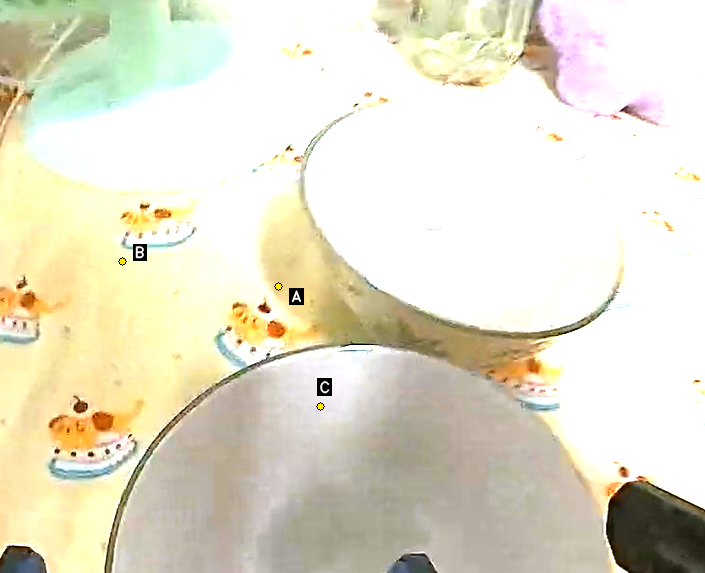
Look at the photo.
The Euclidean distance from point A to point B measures 7.4 centimetres.
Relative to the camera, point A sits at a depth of 27.5 centimetres.
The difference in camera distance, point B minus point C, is 10.4 centimetres.
